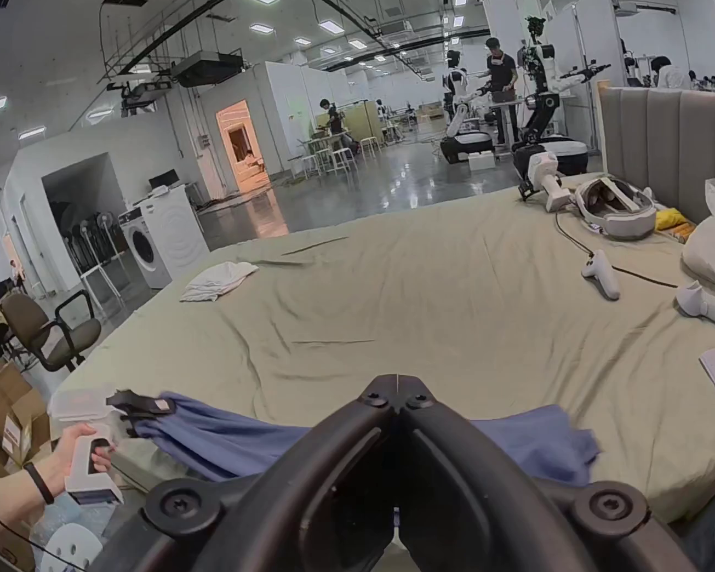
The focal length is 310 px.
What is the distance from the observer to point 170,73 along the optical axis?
546.4cm

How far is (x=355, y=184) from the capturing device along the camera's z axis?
448.0 cm

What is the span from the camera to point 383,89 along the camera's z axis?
6740mm

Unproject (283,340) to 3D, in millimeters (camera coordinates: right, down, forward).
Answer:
(-166, 123, 684)

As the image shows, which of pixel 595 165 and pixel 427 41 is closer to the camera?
pixel 595 165

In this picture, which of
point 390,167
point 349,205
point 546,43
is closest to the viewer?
point 546,43

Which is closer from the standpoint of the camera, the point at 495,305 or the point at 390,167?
the point at 495,305

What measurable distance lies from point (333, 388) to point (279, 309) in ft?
1.142

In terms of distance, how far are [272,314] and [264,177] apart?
786.0cm

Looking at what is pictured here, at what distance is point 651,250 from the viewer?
490 millimetres

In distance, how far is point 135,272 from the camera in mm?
3914

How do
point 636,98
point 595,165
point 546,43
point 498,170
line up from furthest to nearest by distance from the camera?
point 498,170 → point 595,165 → point 546,43 → point 636,98

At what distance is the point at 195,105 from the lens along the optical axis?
667.8 cm

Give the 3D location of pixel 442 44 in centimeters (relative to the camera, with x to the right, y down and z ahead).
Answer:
(201.1, -607.5, 603.2)

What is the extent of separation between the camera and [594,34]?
1616 millimetres

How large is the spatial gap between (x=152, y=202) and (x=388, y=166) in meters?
3.792

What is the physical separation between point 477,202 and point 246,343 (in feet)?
2.997

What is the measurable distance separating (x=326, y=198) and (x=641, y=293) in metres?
4.066

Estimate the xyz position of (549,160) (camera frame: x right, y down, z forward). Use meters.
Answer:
(0.601, -0.384, 0.795)

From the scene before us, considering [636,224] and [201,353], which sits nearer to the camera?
[636,224]

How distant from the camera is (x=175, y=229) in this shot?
2.651 metres

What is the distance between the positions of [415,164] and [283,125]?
12.922 ft

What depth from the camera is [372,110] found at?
6.633 meters
